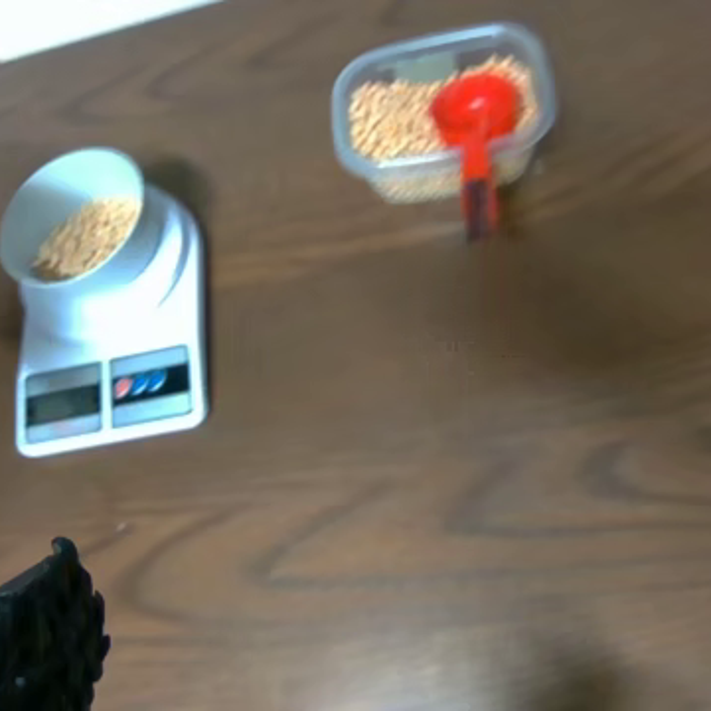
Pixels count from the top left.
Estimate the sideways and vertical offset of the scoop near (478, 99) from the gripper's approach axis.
Right by 2 in, up by 2 in.
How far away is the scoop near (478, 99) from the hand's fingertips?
About 18 in.
